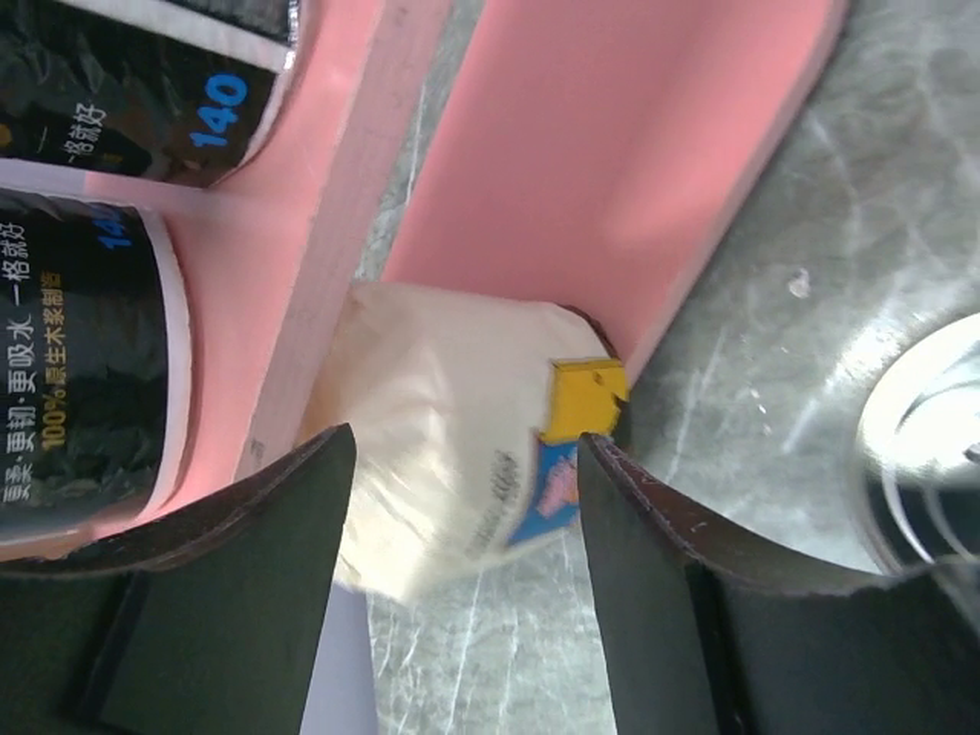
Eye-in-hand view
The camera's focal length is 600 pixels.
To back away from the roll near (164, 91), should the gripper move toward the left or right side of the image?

Right

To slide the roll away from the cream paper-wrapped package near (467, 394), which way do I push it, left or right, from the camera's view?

Left

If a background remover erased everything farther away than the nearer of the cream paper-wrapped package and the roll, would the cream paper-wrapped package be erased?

Yes

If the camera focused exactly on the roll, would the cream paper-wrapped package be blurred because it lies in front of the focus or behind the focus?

Behind the focus

